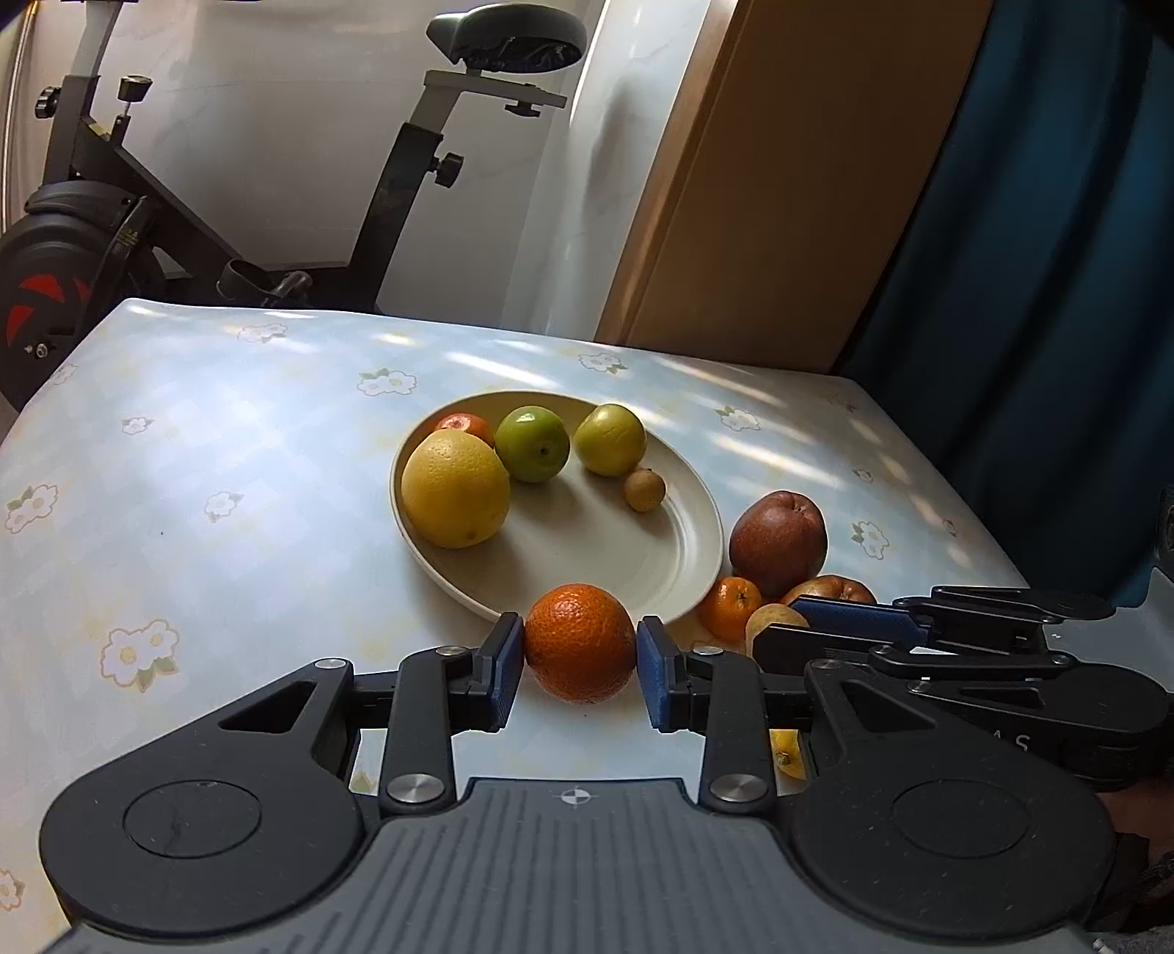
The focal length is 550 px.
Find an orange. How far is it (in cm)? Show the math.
Pixel: (580, 643)
Endpoints: (580, 584), (580, 703)
Size in the image = 703 - 584 = 119 px
Actual size: about 3.5 cm
Distance = focal length * actual size / size in the image = 550 * 3.5 / 119 = 16.2 cm
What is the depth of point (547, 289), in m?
0.861
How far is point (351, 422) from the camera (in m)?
0.350
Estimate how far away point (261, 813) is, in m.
0.048
